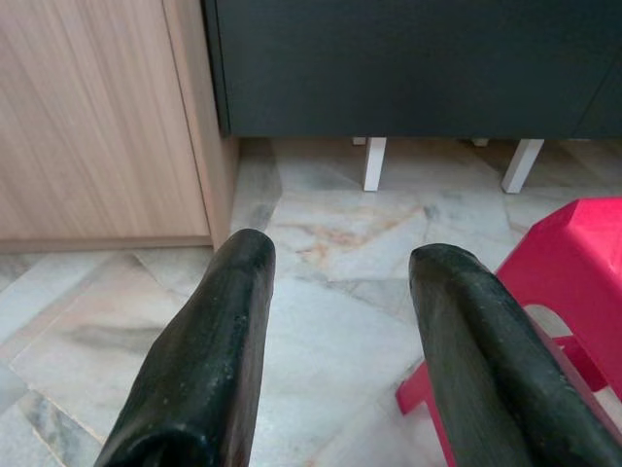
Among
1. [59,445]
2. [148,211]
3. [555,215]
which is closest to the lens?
[555,215]

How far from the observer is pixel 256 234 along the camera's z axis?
103mm

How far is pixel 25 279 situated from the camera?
32.25 inches

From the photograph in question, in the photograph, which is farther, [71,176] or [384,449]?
[71,176]

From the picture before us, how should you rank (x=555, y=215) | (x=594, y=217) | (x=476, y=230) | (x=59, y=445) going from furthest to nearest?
(x=476, y=230)
(x=59, y=445)
(x=555, y=215)
(x=594, y=217)

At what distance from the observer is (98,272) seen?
2.752 ft

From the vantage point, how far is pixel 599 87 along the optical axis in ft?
2.651

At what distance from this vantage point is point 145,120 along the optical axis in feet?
2.015

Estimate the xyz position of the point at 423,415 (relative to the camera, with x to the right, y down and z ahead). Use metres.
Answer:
(0.181, 0.299, 0.653)

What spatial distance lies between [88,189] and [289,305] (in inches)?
16.91

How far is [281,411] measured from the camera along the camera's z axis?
0.652m

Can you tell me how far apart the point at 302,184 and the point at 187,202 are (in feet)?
1.369

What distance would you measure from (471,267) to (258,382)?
0.049 meters

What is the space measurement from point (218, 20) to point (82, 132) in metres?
0.293

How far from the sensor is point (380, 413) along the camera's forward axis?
0.655 m

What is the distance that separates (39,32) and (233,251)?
0.609 meters

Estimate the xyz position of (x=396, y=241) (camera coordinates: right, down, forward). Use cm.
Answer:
(19.7, 1.6, 94.5)

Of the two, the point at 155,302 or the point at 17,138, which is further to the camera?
the point at 155,302

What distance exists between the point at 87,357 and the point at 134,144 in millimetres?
387

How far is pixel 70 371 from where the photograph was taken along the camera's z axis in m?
0.685

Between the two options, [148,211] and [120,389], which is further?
[148,211]

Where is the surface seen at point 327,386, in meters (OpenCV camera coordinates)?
(0.023, 0.262, 0.685)

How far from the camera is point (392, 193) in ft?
3.549
